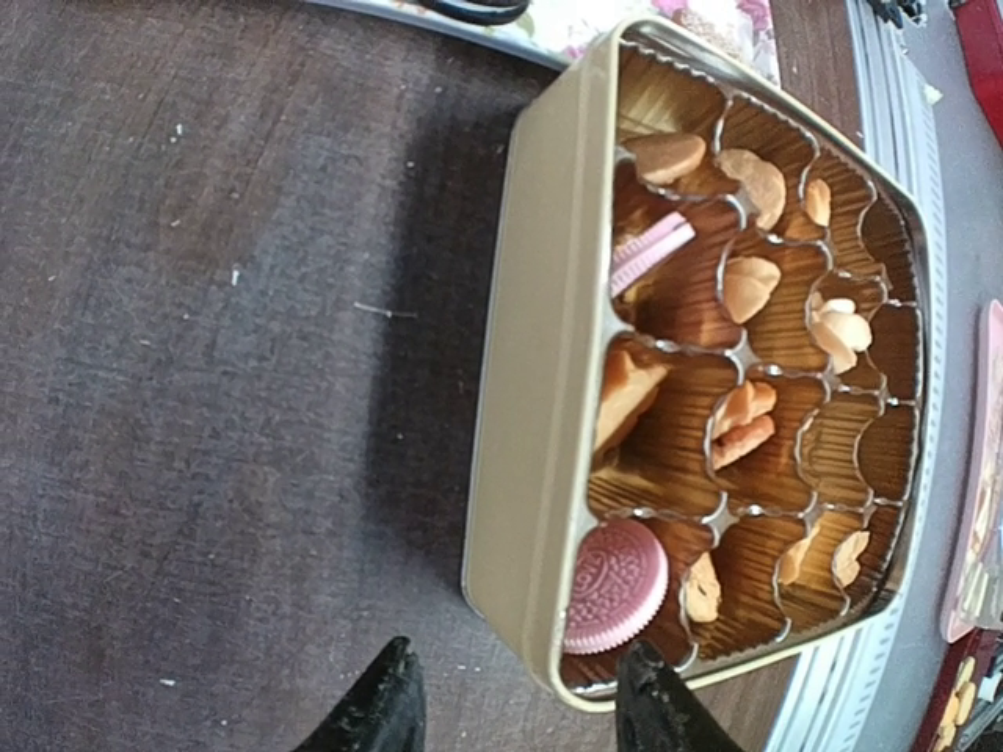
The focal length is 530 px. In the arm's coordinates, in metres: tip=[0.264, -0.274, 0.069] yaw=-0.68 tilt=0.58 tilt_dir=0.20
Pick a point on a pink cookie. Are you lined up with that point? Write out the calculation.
Pink cookie: at (621, 567)
Where the gripper would land: (438, 570)
Offset right in the picture ≈ 0.041 m
Offset up in the picture ≈ 0.006 m
Picture right, in the arm's axes = (cos(yaw), sin(yaw)) = (cos(-0.68), sin(-0.68)) = (0.778, -0.629)
Picture up, in the arm's axes = (-sin(yaw), cos(yaw)) = (0.629, 0.778)
Move = offset right * picture right + offset up * picture up = 0.041 * (0.778, -0.629) + 0.006 * (0.629, 0.778) = (0.036, -0.021) m
Target = tip + move = (0.264, -0.274) + (0.036, -0.021) = (0.300, -0.295) m
Length of the move = sqrt(0.036^2 + (-0.021)^2) = 0.042 m
Lined up (within 0.02 m)? 0.042 >= 0.02, so no
